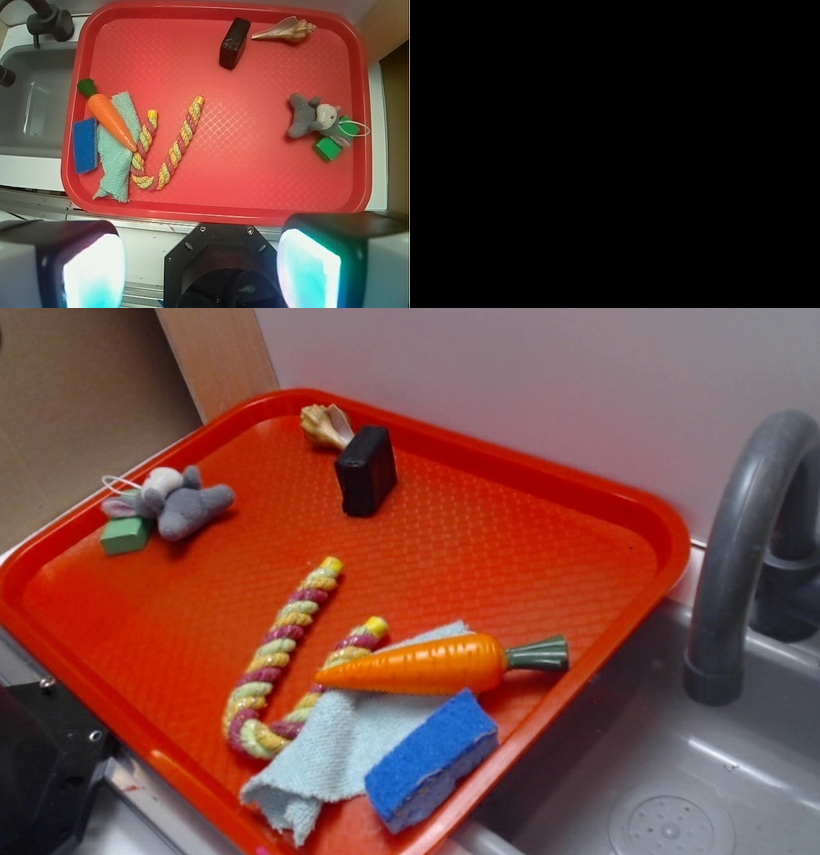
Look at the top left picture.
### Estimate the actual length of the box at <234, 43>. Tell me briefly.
65 mm end to end.

